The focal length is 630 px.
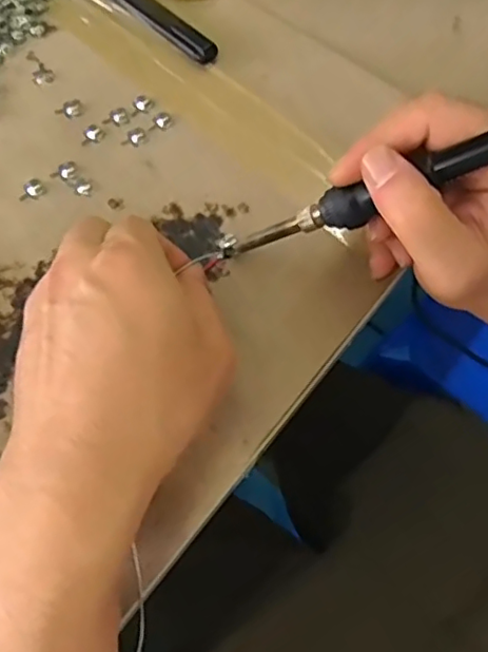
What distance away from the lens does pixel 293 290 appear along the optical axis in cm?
33.7

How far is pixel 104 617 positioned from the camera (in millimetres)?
224

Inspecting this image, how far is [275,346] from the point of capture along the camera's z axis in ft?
1.069

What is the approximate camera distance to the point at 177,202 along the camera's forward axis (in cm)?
35.1

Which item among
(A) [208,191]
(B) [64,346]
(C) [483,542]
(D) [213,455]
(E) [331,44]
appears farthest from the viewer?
(C) [483,542]

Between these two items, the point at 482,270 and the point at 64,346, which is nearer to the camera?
the point at 64,346

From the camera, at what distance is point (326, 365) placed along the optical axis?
0.323m

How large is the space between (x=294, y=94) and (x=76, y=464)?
254mm

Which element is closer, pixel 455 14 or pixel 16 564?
pixel 16 564

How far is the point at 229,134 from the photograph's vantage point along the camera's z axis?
0.365 meters

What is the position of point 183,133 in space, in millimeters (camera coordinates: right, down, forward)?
(-34, -110, 367)

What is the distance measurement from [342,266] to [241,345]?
0.229 ft

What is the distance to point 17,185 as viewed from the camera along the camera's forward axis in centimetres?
35.6

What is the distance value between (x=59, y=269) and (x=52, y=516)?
3.76 inches

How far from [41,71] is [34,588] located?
0.981ft

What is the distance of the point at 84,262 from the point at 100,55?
0.197 meters

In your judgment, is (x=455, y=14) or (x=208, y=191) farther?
(x=455, y=14)

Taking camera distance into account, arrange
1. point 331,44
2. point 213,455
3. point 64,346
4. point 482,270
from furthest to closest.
point 331,44
point 213,455
point 482,270
point 64,346

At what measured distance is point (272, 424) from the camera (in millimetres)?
307

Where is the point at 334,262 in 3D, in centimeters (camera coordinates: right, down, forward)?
(4.9, -3.4, 34.0)

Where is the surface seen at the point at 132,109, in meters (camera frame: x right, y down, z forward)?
(-0.065, -0.126, 0.373)

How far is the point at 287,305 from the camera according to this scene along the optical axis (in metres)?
0.335

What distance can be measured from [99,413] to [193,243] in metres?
0.138
